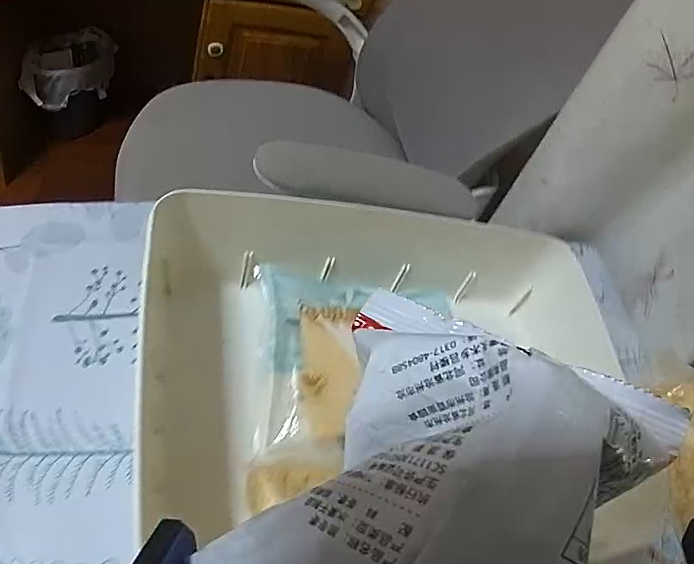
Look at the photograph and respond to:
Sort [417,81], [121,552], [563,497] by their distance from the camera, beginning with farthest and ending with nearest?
[417,81], [121,552], [563,497]

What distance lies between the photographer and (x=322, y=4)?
2.823 ft

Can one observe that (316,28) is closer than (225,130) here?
No

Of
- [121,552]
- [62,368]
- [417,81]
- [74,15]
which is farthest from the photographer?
[74,15]

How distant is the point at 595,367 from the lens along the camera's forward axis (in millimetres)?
367

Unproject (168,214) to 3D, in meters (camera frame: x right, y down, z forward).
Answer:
(-0.110, -0.045, 0.319)

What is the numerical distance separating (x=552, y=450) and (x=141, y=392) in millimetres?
199

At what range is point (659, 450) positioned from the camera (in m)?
0.099

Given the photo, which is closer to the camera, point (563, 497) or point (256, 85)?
point (563, 497)

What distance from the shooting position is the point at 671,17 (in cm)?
36.9

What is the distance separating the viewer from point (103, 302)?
35.8 cm

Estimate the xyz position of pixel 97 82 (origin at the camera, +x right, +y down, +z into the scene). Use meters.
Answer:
(-0.672, -0.584, 1.291)

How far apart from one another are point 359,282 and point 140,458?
0.774 ft

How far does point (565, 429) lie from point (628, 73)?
1.511ft

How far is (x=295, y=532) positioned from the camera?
8.4cm

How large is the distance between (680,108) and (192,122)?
27.14 inches

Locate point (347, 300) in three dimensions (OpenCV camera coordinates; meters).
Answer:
(0.000, 0.014, 0.392)

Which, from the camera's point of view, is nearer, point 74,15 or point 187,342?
point 187,342

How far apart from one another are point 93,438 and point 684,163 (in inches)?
22.53

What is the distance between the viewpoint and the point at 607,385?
0.345 ft

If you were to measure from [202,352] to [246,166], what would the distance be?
476 mm

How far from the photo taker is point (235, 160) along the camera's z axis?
77.7cm

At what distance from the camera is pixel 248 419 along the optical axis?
1.092 feet
